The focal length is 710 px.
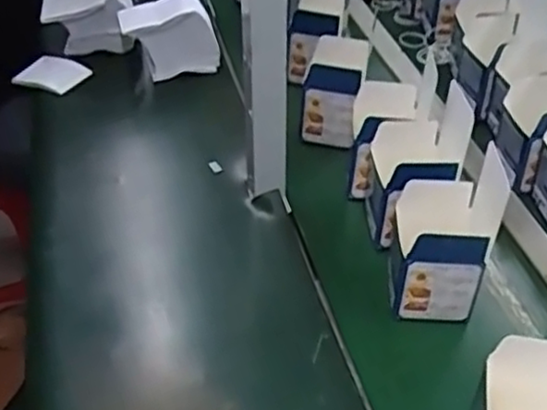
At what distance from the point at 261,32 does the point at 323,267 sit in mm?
287

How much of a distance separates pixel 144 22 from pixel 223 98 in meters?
0.155

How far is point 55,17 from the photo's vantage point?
42.39 inches

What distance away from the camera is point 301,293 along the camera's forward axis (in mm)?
760

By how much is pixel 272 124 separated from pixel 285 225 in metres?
0.120

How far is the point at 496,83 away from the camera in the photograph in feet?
3.023

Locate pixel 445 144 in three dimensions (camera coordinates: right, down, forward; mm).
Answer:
(194, -68, 799)

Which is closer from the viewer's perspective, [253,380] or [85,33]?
[253,380]

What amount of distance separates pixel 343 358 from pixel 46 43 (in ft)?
2.374

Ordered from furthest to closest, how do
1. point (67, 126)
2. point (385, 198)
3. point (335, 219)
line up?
point (67, 126) > point (335, 219) > point (385, 198)

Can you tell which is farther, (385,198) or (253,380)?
(385,198)

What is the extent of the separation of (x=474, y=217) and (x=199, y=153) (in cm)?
38.8

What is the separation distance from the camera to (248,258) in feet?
2.646

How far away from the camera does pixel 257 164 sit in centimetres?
84.3

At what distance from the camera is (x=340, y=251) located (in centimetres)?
83.9

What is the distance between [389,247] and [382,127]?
0.136 m

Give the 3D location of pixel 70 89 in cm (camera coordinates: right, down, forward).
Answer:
(-30.4, -17.3, 106.0)

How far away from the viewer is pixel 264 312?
2.456 ft

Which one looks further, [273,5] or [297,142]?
[297,142]

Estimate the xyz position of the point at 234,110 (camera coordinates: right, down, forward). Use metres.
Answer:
(-0.056, -0.134, 1.002)

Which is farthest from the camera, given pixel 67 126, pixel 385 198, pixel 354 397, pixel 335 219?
pixel 67 126

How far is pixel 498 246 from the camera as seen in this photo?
882 millimetres

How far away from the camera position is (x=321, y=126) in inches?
36.58
